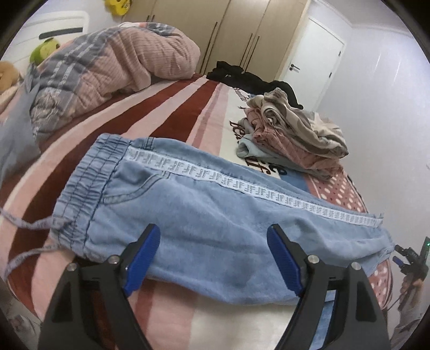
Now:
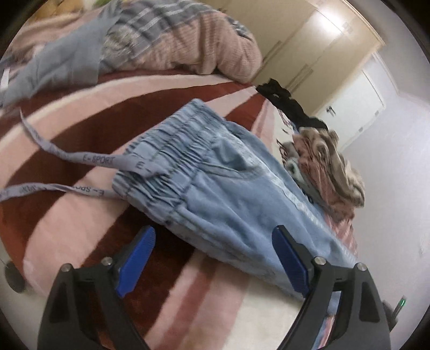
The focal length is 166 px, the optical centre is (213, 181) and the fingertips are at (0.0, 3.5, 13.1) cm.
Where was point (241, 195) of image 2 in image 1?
[131, 215]
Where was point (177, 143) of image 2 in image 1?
[80, 190]
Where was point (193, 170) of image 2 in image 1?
[92, 208]
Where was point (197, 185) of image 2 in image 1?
[96, 220]
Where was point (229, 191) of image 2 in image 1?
[121, 215]
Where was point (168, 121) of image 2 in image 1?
[74, 173]
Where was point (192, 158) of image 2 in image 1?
[92, 197]
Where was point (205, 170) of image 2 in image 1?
[105, 203]
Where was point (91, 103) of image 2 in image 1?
[40, 173]
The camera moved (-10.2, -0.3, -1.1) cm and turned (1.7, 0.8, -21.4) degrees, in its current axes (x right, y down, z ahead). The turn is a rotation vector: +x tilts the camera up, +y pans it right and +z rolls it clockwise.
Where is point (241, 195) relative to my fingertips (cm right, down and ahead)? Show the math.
Match in image 1: (131, 215)
Lens distortion: noticeable, but triangulation still works here
Without the rotation = (131, 215) rotated by (-1.7, -0.8, 21.4) degrees = (120, 187)
Parallax in x = 120 - 241 = -121 px
Pixels from centre = 120 - 213 = -93 px
Depth = (focal length × move right - pixels from centre × move ahead) / parallax = (166 × (-10.2) - (-93) × (-1.1)) / (-121) = (-1693.2 - 102.3) / (-121) = -1795.5 / (-121) = 14.8 cm
Right of the camera = (x - centre x) × depth / focal length = (241 - 213) × 14.8 / 166 = 2.5 cm
Down from the camera = (y - centre y) × depth / focal length = (195 - 181) × 14.8 / 166 = 1.2 cm
From the fingertips = (right, down, depth) - fingertips = (2.5, 1.2, 14.8) - (0.0, 3.5, 13.1) = (2.5, -2.3, 1.7) cm
Between the fingers? no
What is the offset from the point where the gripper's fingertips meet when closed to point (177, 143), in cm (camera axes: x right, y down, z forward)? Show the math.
Match in image 1: (80, 190)
Lens distortion: too large to triangulate
Depth ≈ 14.6 cm
Right of the camera ≈ -3.3 cm
Down from the camera ≈ -3.5 cm
From the fingertips = (right, down, depth) - fingertips = (-3.3, -3.5, 14.6) - (0.0, 3.5, 13.1) = (-3.3, -7.0, 1.5) cm
Between the fingers? no
